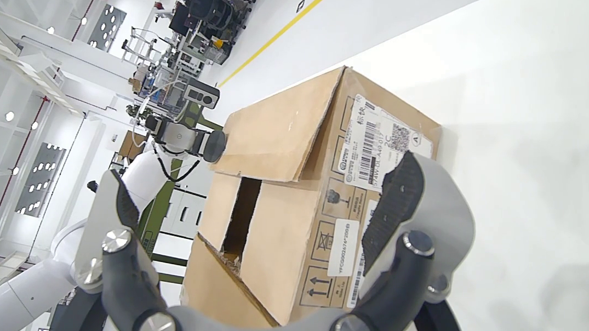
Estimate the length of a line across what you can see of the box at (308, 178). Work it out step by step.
Real span ≈ 23.4 cm
Endpoints: (248, 290), (364, 77)
Span in the image = √((364 - 248)² + (290 - 77)²) = 243 px
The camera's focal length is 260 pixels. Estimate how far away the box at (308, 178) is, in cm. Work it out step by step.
Depth = focal length × real span / span in the image = 260 × 23.4 / 243 = 25.0 cm
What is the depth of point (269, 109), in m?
0.345
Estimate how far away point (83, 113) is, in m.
5.802
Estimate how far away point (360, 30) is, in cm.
154.5
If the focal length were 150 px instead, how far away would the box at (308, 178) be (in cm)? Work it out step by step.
Depth = focal length × real span / span in the image = 150 × 23.4 / 243 = 14.4 cm
